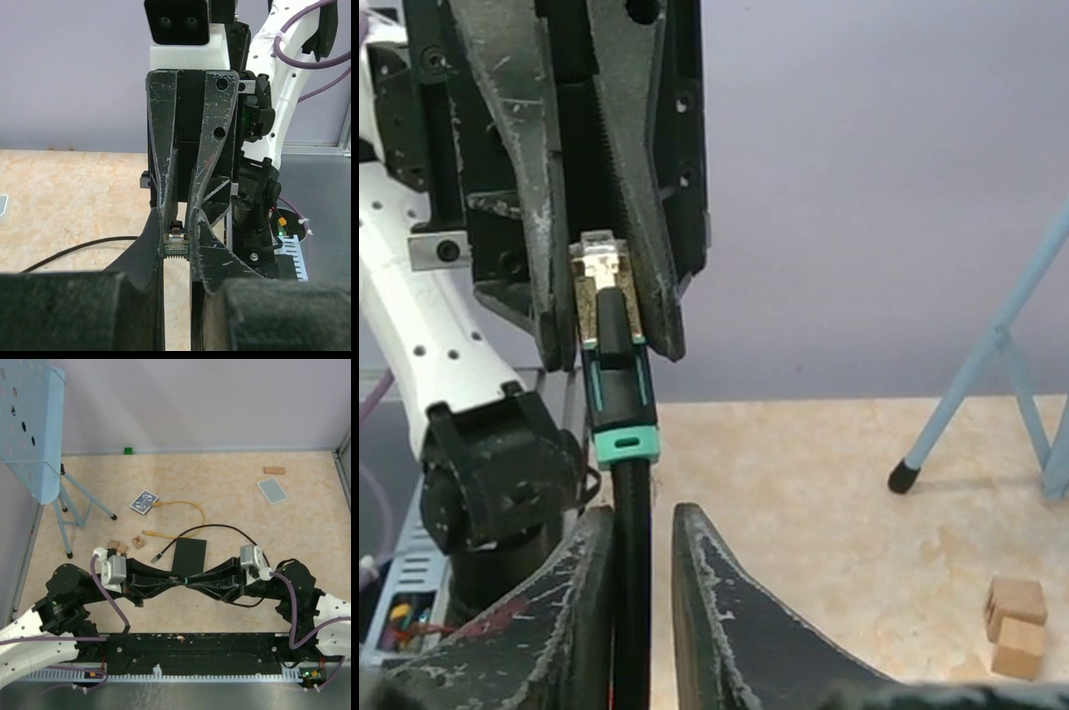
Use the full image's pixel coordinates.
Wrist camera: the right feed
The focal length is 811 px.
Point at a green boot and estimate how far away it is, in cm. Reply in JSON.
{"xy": [623, 445], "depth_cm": 13.5}
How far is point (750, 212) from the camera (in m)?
0.721
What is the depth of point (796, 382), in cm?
82.2
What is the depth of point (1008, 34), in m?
0.646
